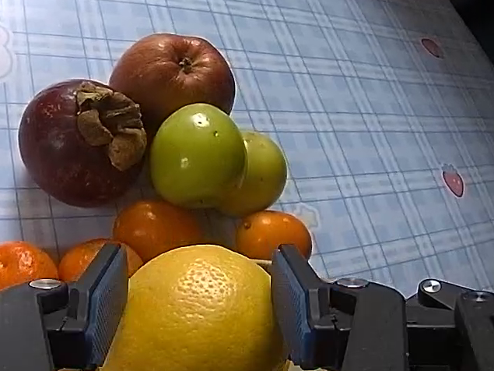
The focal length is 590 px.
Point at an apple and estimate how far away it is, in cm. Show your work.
Position in the image: (197, 153)
Opposite edges: (159, 194), (230, 120)
Apparent size = √((230 − 159)² + (194 − 120)²) = 103 px
True size ≈ 4.5 cm
Distance = focal length × true size ÷ apparent size = 590 × 4.5 ÷ 103 = 25.8 cm
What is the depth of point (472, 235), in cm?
37.4
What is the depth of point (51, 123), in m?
0.231
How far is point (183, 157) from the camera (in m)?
0.249
